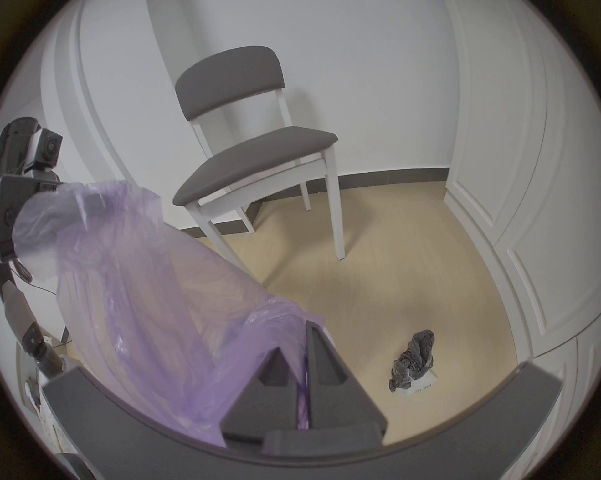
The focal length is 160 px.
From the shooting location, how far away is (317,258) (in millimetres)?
639

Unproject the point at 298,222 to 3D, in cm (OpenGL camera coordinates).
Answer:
(-1.1, 9.4, -82.1)

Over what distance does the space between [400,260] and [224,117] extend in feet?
3.427

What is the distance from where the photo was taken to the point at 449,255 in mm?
476

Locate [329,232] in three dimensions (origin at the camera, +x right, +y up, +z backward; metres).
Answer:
(0.132, 0.038, -0.723)

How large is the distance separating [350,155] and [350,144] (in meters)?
0.060

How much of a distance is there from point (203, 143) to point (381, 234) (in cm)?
80.8

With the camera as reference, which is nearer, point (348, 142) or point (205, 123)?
point (205, 123)

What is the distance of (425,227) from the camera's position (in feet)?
1.938

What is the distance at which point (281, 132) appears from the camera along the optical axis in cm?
46.8

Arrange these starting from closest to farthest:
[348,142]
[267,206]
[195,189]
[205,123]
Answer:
1. [195,189]
2. [205,123]
3. [348,142]
4. [267,206]

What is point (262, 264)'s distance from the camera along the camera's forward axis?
0.690 meters

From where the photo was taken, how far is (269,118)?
26.56 inches

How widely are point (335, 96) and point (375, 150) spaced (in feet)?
1.104

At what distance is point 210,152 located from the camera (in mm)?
534

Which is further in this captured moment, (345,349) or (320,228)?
(320,228)

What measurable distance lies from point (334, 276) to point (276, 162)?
1.389 ft

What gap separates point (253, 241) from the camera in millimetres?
808

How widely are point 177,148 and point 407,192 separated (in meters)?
1.175

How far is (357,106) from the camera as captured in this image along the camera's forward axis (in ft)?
1.946

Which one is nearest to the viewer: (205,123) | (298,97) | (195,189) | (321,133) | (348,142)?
(195,189)

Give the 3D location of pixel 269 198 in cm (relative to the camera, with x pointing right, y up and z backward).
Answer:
(-20.7, 27.3, -103.4)

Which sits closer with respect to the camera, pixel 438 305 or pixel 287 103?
pixel 438 305
